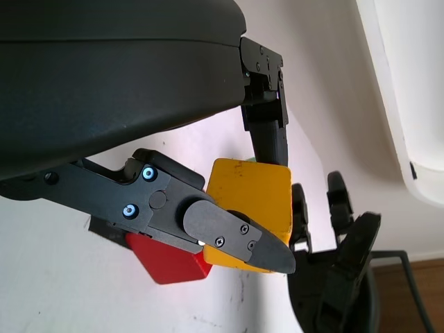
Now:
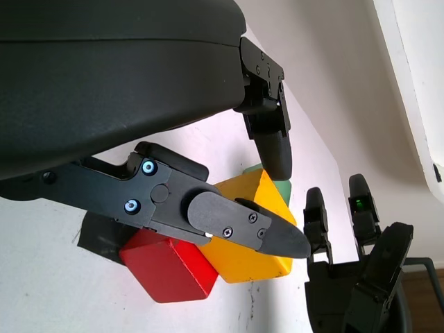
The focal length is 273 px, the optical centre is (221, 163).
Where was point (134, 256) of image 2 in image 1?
[140, 242]
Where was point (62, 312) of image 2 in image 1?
[76, 290]
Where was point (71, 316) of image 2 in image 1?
[85, 293]
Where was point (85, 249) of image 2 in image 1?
[95, 233]
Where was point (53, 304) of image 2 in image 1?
[69, 282]
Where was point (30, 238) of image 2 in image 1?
[47, 223]
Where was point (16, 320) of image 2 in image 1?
[38, 295]
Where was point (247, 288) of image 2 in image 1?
[238, 274]
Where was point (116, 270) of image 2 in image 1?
[123, 254]
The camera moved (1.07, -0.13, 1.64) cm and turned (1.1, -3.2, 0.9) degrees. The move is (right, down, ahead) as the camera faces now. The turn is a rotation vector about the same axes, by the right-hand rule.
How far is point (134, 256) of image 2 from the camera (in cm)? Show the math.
Same point in image 1: (140, 242)
Lens distortion: small
Without the rotation = (140, 242) rotated by (-1.1, 3.2, -0.9) degrees = (157, 248)
Disparity in x = 157 − 134 = 23 px
Pixels from centre = 157 − 221 = -64 px
Depth = (focal length × move right − pixels from centre × move ahead) / disparity = (273 × 1.07 − (-64) × 1.64) / 23 = (292.11 − (-104.96)) / 23 = 397.07 / 23 = 17.3 cm
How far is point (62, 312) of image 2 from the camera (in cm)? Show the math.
Same point in image 1: (76, 290)
Lens distortion: small
Without the rotation = (76, 290) rotated by (-1.1, 3.2, -0.9) degrees = (96, 295)
Disparity in x = 96 − 62 = 34 px
Pixels from centre = 96 − 221 = -125 px
Depth = (focal length × move right − pixels from centre × move ahead) / disparity = (273 × 1.07 − (-125) × 1.64) / 34 = (292.11 − (-205)) / 34 = 497.11 / 34 = 14.6 cm
